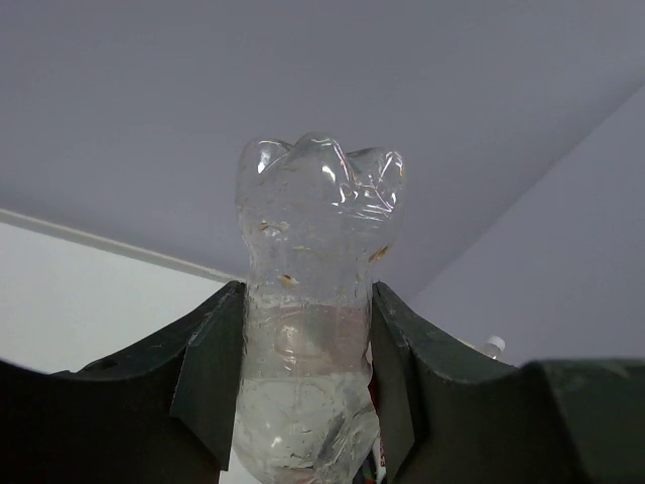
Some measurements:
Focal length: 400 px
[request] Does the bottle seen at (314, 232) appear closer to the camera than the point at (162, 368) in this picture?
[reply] No
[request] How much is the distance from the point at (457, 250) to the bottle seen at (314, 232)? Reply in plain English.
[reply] ~38.9 in
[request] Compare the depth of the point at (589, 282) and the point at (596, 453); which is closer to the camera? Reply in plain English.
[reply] The point at (596, 453) is in front.
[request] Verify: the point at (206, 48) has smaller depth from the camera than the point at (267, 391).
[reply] No
